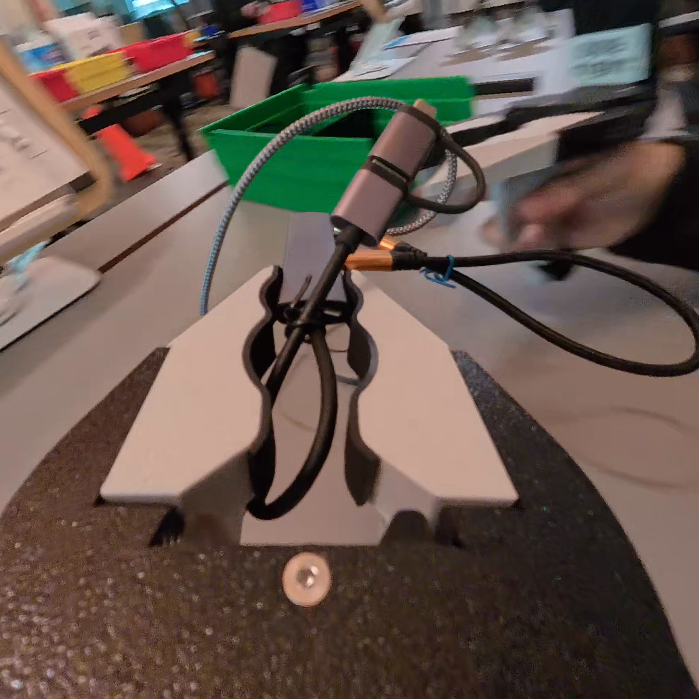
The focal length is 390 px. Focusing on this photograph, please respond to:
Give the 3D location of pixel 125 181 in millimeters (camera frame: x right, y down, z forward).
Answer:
(-1894, -1418, 2948)

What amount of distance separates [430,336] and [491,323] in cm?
22.2

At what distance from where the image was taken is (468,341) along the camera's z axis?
0.979ft

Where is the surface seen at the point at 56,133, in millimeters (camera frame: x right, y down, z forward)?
(-308, -228, 355)

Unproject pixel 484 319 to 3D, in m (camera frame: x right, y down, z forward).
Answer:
(0.102, -0.026, 0.312)

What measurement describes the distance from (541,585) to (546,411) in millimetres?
212

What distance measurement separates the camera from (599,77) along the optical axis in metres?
0.242

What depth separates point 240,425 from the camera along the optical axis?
0.075 m

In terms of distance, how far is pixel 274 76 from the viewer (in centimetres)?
302.4

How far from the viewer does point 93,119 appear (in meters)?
1.501

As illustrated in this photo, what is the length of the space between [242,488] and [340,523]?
163 millimetres

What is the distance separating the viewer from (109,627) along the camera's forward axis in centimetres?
4.6

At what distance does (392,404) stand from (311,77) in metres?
0.912

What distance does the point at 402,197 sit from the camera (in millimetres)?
116

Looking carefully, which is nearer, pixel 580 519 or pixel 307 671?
pixel 307 671

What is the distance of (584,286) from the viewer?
322 mm

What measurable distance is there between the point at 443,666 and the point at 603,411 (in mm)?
242

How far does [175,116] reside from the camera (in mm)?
2061

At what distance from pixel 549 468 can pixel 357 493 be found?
3.5 cm
